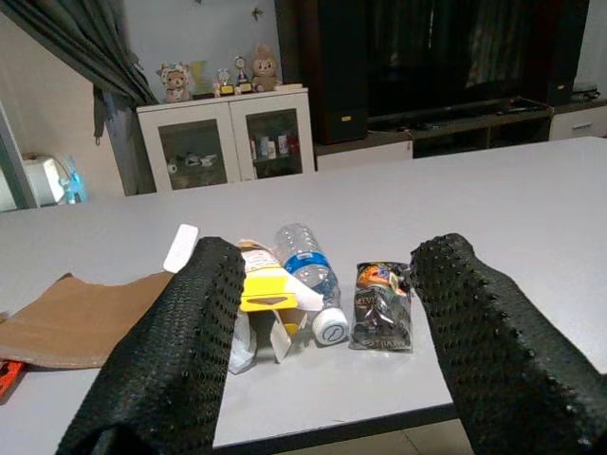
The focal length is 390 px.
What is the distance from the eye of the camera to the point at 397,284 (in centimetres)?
33.9

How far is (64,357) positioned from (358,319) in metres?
0.26

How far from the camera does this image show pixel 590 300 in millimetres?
337

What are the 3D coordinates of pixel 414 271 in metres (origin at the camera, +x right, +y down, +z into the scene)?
(0.030, 0.013, 0.102)

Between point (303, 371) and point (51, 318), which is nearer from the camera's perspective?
point (303, 371)

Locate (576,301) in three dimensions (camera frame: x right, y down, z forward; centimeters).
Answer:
(24.5, 7.2, 33.6)

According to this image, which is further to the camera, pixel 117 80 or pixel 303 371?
pixel 117 80

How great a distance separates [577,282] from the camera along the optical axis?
0.36m

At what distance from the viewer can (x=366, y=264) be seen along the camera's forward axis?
14.49 inches

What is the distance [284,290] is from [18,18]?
5.592 ft

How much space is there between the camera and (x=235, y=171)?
159.4 cm

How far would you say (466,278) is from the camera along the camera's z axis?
80 mm

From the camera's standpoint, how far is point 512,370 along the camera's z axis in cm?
6.1

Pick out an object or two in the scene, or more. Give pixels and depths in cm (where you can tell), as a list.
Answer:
- dark snack packet [383,305]: 31.6 cm
- clear plastic bottle [309,265]

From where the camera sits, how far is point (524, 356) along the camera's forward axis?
6.0 cm

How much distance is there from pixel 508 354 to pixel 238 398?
253 millimetres

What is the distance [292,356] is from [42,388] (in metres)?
0.20

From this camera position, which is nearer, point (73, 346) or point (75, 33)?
point (73, 346)
